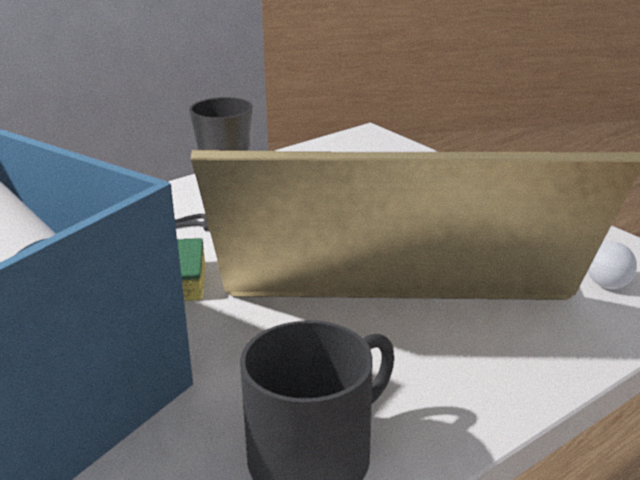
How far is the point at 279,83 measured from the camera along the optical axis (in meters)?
3.323

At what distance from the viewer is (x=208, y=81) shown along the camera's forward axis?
1246 millimetres

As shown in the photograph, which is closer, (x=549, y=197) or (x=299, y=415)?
(x=299, y=415)

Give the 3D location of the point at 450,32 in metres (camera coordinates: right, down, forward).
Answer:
(0.543, -0.863, 3.322)

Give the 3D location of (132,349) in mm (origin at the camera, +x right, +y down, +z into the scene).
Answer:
(-128, 74, 543)

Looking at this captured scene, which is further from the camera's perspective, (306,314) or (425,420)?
(306,314)

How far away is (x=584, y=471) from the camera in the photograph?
1751 mm

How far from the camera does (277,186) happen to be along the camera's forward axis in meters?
0.578

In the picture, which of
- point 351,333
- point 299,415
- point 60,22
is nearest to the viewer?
point 299,415

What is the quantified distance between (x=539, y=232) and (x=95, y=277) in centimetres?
33.6

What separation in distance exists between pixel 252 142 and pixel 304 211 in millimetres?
760

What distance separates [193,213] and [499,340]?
14.58 inches

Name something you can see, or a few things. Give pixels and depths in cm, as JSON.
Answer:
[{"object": "mug", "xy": [311, 424], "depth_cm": 47.6}, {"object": "cup", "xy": [222, 128], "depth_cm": 87.8}]

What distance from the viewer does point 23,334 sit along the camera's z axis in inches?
18.12

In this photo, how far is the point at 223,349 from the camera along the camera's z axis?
2.138ft

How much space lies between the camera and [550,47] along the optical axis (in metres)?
3.417

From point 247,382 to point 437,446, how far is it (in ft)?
0.501

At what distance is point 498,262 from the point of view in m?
0.661
